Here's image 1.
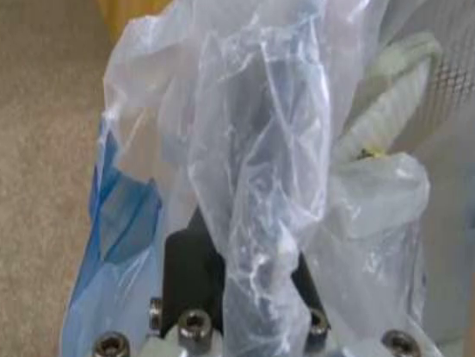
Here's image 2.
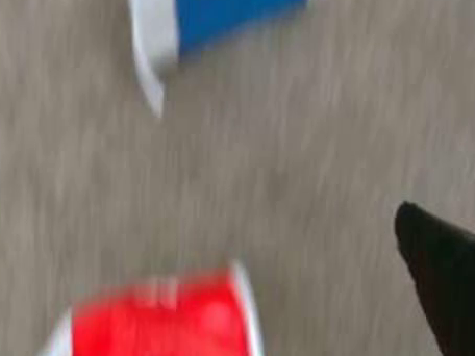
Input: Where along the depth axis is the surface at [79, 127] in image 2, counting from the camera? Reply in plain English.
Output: It's about 11.9 inches away.
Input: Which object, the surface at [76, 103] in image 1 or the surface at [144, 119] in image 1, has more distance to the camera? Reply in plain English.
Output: It's the surface at [76, 103] in image 1.
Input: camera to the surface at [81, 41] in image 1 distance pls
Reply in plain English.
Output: 29.6 inches from the camera.
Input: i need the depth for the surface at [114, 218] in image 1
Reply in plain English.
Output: Around 6.9 inches.
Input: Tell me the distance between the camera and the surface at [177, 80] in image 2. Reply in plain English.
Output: About 12.7 inches from the camera.
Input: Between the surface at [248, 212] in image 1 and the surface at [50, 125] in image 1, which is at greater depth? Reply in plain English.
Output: Looks like the surface at [50, 125] in image 1.
